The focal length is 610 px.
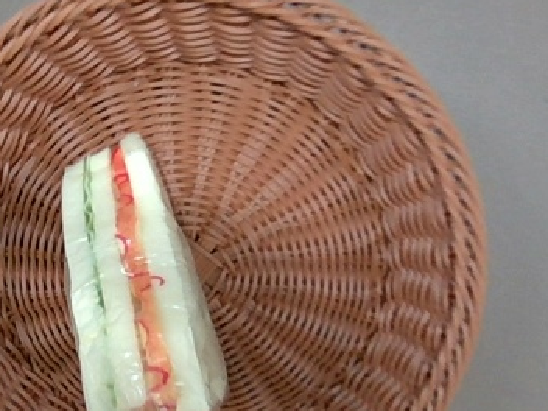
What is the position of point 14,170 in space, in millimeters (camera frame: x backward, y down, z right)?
(-317, -19, -140)

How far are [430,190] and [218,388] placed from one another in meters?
0.138

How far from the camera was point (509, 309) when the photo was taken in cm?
36.3

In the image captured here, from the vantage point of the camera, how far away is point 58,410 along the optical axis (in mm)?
331

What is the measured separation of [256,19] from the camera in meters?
0.285

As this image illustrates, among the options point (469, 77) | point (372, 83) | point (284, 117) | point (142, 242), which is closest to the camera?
point (142, 242)

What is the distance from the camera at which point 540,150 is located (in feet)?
1.158

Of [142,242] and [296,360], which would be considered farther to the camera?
[296,360]

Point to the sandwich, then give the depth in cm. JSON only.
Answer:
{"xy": [140, 313], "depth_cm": 24.2}

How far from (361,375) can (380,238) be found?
0.077 m

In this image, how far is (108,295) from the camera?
0.814 ft

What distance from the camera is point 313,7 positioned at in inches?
10.91

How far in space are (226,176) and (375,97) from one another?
85 mm

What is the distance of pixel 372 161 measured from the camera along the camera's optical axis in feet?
1.063

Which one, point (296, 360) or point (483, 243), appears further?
point (296, 360)

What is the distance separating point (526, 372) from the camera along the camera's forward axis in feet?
1.210

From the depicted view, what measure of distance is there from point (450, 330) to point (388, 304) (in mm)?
46

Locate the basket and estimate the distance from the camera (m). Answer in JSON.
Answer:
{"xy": [363, 193], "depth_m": 0.335}

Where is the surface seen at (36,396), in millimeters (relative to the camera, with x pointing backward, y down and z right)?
(-328, 110, -137)
